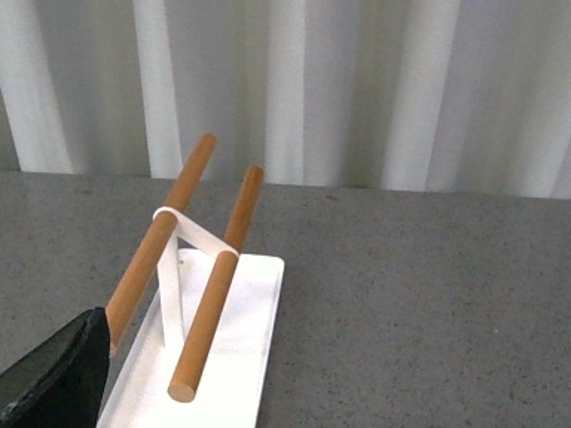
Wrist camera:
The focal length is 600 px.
Q1. how far away is the rack @ x=188, y=393 from the camera in this shot
(1) 12.1 inches (2) 6.4 inches (3) 22.8 inches (4) 3.4 inches
A1. (1)

Q2. Tell me the sideways offset of the rack @ x=188, y=393 relative to the end effector.
(1) 2.4 inches left (2) 2.4 inches right
A2. (1)

Q3. The rack @ x=188, y=393: does the gripper go up or down in its camera picture to point straight at it?
(1) down (2) up
A3. (1)

